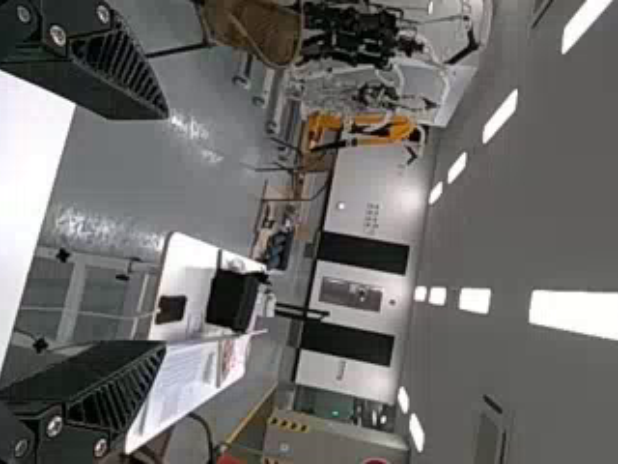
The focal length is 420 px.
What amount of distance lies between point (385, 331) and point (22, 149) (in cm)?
838.3

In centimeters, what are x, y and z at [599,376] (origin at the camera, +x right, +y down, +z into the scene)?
(169.2, 84.0, 238.2)

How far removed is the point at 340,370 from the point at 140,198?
713.8 cm

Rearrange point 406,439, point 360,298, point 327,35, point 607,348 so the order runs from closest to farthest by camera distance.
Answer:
point 607,348, point 327,35, point 406,439, point 360,298

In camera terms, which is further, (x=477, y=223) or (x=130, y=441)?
(x=477, y=223)

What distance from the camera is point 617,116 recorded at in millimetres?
2649

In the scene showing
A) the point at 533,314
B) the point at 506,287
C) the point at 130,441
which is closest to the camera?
the point at 130,441

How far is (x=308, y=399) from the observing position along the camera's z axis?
873.3 centimetres

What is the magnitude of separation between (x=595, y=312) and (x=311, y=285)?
20.417ft

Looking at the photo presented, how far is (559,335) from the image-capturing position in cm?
291.0

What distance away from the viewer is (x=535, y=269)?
348.3cm

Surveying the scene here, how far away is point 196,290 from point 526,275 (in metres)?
3.213

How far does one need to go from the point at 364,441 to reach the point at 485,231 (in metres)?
4.443

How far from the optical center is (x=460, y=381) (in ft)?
16.220

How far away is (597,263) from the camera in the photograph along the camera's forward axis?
2.600 metres

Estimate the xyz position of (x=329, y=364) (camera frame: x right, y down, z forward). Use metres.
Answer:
(0.416, 2.716, 8.569)

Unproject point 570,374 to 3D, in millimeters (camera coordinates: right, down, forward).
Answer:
(1715, 933, 2688)

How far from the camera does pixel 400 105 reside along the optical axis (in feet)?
13.385

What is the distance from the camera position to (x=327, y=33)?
2.863 meters

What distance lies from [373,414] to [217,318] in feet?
26.760

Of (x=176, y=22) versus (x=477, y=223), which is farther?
(x=477, y=223)

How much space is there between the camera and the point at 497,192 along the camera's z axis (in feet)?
15.671
